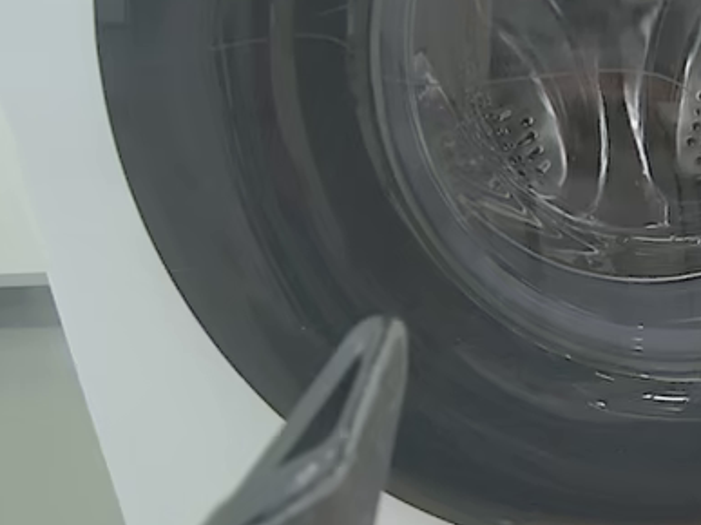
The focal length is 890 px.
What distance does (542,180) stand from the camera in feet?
1.357

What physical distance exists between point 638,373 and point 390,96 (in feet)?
0.570

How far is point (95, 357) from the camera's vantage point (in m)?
0.432

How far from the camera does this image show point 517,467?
410mm

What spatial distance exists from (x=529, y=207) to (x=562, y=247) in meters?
0.025

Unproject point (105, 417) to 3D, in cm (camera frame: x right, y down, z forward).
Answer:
(-11.0, 7.3, 44.6)

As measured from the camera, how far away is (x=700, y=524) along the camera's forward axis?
16.08 inches

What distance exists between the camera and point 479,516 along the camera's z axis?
41.4 cm

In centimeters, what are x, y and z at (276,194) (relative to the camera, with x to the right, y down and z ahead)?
(-2.8, -2.7, 37.6)

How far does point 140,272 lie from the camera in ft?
1.340

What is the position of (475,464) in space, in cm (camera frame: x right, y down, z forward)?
(5.8, 9.5, 41.1)

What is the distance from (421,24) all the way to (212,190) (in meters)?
0.106

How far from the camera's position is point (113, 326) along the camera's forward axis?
1.388 ft

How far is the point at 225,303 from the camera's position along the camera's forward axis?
392mm

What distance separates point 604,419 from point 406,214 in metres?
0.135

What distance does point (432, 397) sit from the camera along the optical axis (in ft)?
1.329
